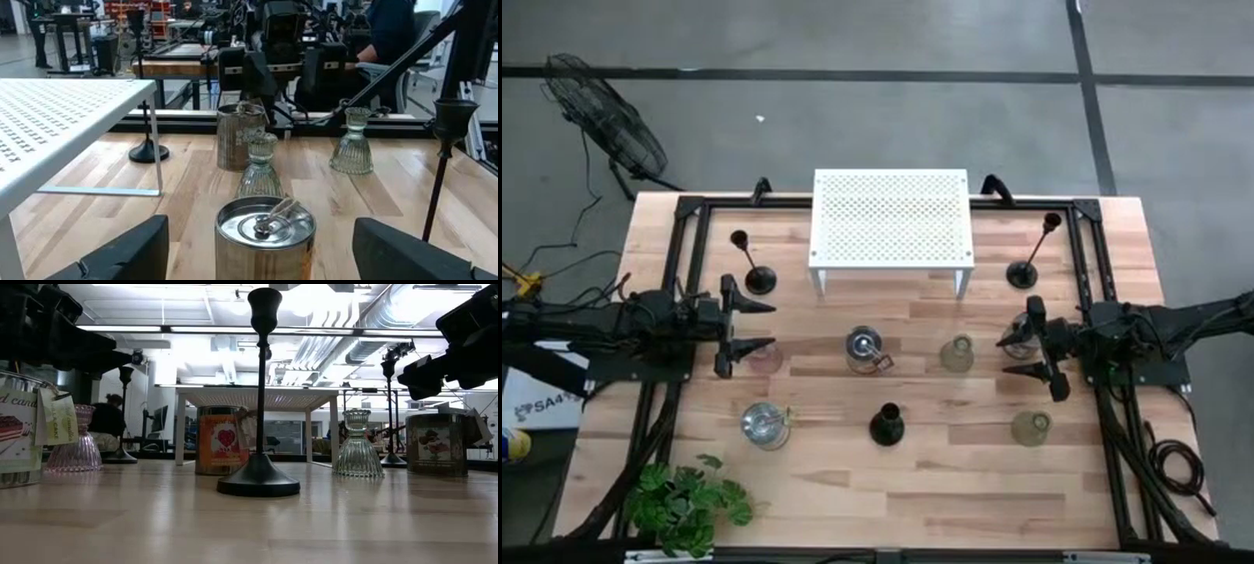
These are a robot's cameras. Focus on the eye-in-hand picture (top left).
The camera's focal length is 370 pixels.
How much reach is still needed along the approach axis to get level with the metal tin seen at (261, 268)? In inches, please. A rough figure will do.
Around 5 inches.
